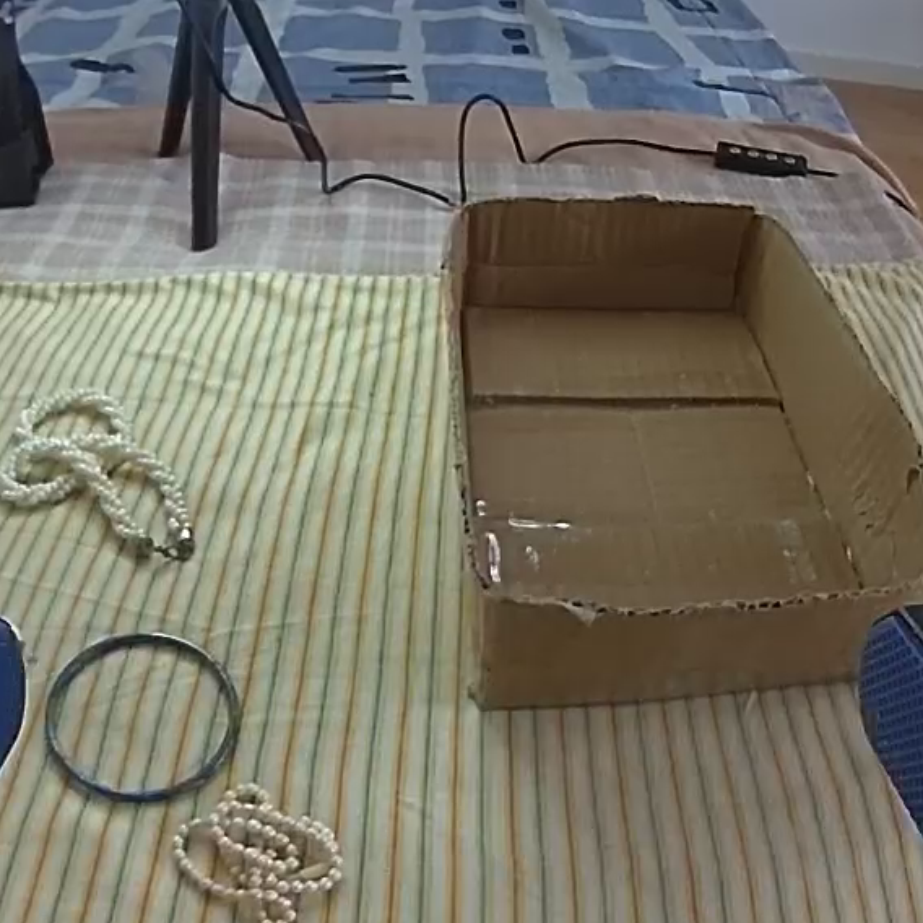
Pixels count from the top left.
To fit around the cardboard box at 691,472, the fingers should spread 19.2 cm.
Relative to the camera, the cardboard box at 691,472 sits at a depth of 42.8 cm.
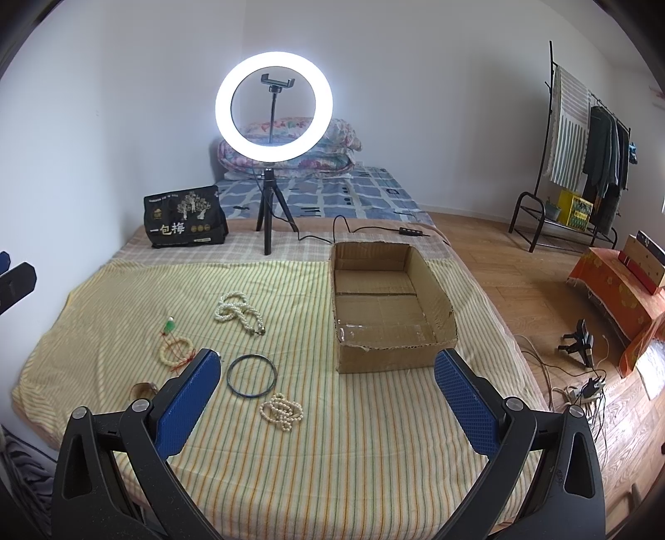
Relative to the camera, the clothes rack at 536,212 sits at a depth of 141.6 cm.
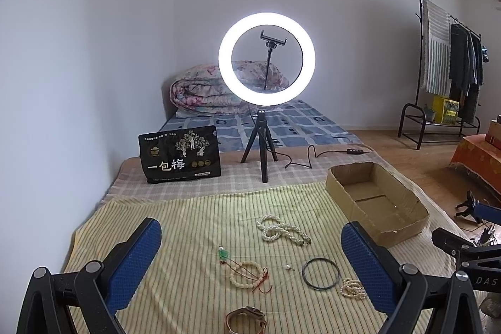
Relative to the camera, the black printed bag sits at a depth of 61.4 cm.
